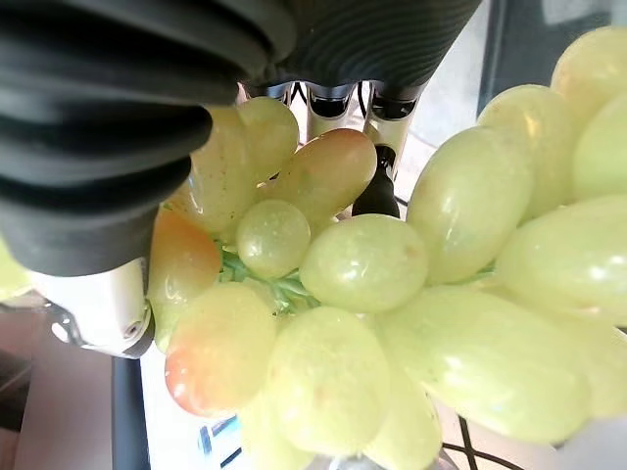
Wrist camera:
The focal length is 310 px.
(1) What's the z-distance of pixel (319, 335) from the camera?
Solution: Looks like 87 millimeters.
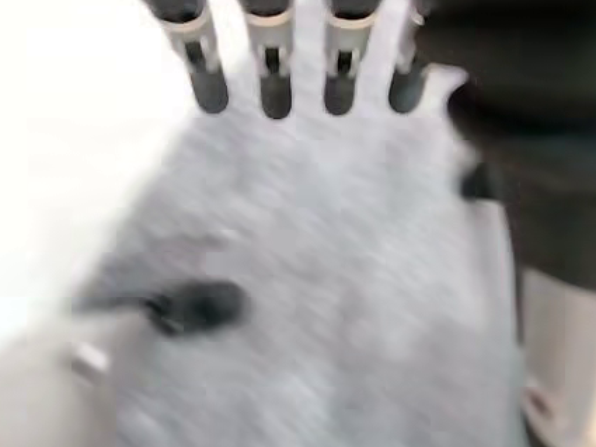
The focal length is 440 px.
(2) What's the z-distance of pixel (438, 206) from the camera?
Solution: Looks like 722 millimeters.
